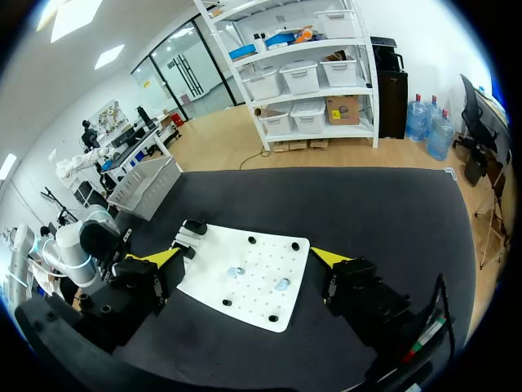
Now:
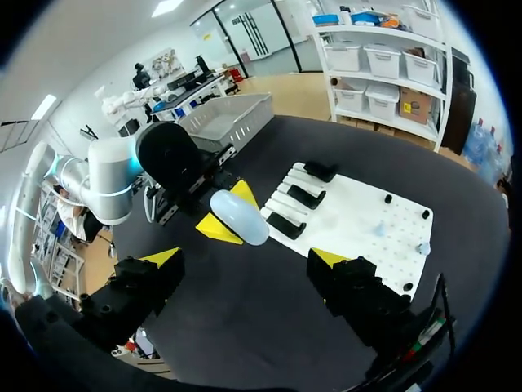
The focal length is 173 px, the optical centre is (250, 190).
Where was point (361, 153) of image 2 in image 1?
[238, 198]
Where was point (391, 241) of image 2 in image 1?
[255, 278]
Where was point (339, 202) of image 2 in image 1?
[211, 250]
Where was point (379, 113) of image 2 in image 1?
[308, 129]
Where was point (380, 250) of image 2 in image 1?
[243, 287]
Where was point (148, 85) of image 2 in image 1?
[96, 143]
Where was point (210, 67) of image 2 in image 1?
[151, 116]
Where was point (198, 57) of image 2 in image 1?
[139, 108]
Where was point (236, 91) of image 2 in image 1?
[177, 136]
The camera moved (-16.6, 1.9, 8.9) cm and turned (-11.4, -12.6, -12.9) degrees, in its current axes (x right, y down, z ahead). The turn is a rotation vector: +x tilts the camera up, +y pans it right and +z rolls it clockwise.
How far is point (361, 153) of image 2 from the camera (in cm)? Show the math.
Match in image 1: (238, 198)
Lens distortion: too large to triangulate
Depth: about 30.0 cm
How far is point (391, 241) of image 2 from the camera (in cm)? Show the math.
Match in image 1: (255, 278)
Lens distortion: too large to triangulate
Depth: about 18.0 cm
